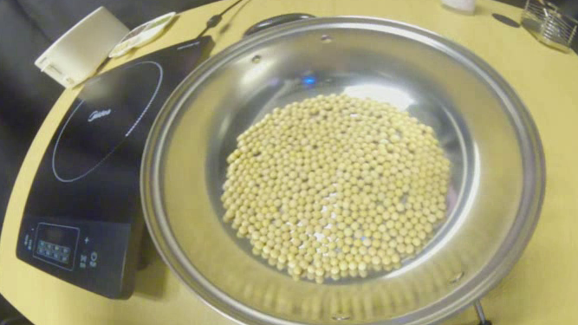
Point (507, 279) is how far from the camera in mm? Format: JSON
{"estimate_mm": 151}
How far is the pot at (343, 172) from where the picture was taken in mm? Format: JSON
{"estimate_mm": 222}
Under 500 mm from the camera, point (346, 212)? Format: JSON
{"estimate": true}
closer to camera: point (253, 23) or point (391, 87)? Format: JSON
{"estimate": "point (391, 87)"}
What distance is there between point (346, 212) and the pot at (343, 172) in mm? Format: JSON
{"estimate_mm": 38}
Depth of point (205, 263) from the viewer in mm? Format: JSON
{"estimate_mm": 168}
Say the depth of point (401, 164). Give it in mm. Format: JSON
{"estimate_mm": 214}
